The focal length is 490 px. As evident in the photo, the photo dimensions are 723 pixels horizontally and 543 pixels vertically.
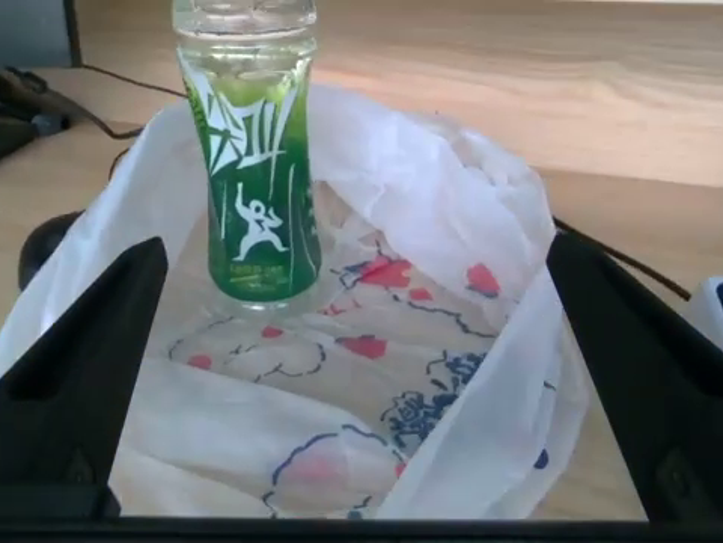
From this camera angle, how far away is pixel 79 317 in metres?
0.09

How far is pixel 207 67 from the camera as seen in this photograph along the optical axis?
8.42 inches

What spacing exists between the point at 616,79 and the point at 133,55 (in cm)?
49.5

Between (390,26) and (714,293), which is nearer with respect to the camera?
(714,293)

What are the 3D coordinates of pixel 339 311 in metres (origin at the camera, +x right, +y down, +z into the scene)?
(-0.014, 0.025, 0.310)

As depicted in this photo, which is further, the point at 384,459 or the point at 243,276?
the point at 243,276

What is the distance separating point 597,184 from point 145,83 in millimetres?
493

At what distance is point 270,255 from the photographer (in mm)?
272

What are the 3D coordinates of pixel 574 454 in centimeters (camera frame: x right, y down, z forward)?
(9.7, 8.4, 23.3)

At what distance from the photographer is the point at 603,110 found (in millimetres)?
472

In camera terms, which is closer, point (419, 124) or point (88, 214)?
point (88, 214)

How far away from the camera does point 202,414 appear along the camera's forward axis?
0.762 ft

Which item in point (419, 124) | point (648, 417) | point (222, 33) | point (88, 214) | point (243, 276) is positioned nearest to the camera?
point (648, 417)

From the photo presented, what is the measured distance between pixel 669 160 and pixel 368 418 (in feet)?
1.35

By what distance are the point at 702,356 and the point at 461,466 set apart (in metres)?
0.12

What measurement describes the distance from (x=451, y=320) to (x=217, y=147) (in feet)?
0.56

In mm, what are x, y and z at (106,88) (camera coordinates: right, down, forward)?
(-302, -217, 561)

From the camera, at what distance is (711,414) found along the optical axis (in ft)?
0.24

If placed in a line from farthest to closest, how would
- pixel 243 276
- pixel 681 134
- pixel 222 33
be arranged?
pixel 681 134
pixel 243 276
pixel 222 33

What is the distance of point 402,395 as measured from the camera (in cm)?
25.5

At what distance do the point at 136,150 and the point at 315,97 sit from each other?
0.454ft

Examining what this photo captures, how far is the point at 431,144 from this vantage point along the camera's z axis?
14.17 inches

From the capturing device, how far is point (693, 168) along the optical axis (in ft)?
1.58
